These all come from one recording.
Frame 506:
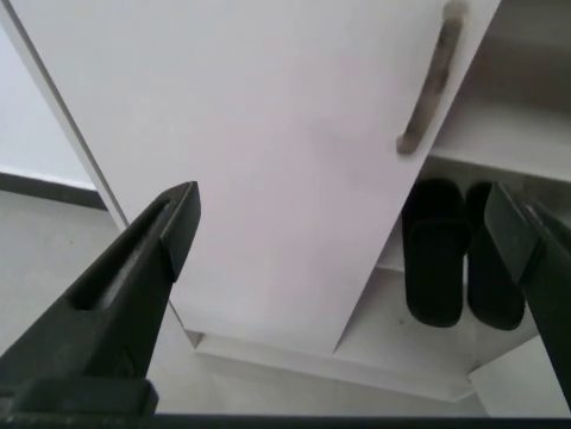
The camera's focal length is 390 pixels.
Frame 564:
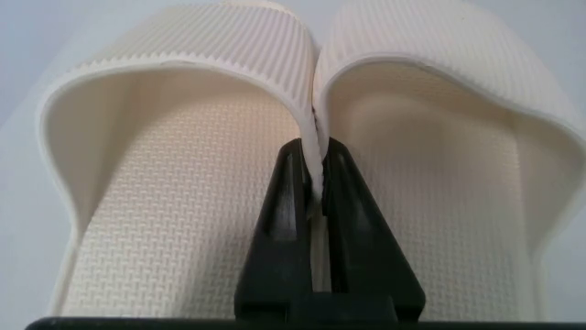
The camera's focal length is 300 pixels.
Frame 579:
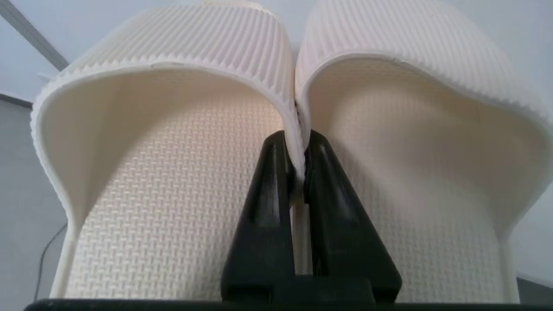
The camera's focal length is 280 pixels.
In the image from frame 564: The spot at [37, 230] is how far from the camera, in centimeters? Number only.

15.9

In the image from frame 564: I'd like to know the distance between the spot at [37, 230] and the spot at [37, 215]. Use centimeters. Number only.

0.9

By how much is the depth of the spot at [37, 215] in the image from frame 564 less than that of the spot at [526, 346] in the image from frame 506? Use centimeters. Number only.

28.4

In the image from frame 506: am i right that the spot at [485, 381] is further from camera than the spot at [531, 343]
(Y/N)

Y

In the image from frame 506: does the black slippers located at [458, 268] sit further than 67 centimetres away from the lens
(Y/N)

N

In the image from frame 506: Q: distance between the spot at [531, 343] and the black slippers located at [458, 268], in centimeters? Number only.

14.1

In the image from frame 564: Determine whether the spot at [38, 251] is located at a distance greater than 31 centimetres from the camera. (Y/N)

N

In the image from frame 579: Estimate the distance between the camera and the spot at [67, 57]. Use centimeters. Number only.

46.7

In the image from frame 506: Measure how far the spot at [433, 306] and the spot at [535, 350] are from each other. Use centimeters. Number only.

15.0

